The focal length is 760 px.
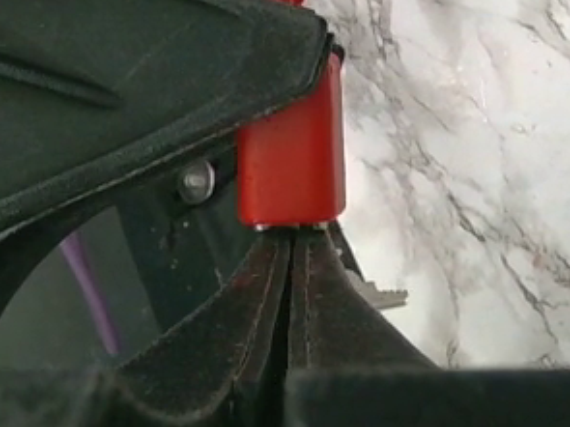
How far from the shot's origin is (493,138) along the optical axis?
37.2 cm

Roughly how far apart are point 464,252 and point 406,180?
4.9 cm

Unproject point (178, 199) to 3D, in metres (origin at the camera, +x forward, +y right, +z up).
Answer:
(0.493, -0.067, 0.010)

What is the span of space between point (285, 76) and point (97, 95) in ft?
0.103

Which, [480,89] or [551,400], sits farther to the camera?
[480,89]

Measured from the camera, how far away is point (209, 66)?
0.125m

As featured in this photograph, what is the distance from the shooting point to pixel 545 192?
357 millimetres

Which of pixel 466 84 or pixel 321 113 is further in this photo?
pixel 466 84

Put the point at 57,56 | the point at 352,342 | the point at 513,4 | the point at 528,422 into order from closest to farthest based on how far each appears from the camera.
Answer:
the point at 528,422
the point at 352,342
the point at 57,56
the point at 513,4

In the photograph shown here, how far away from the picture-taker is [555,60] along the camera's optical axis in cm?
35.3

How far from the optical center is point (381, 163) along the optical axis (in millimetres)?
412

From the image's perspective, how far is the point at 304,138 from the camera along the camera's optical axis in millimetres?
130

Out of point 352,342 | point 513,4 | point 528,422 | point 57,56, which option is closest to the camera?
point 528,422

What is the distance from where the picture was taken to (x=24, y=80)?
12.5cm

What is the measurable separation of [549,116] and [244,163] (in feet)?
0.861

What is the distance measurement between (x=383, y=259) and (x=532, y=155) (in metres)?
0.098

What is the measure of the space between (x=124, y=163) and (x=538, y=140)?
0.277 metres

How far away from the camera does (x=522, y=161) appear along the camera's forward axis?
36.3 centimetres

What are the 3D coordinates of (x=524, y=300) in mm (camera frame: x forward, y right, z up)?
(363, 115, -41)

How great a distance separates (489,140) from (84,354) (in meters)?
0.330

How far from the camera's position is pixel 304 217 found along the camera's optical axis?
132 millimetres

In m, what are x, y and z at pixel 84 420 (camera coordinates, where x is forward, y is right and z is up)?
(0.035, -0.009, -0.009)

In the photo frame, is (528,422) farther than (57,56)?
No
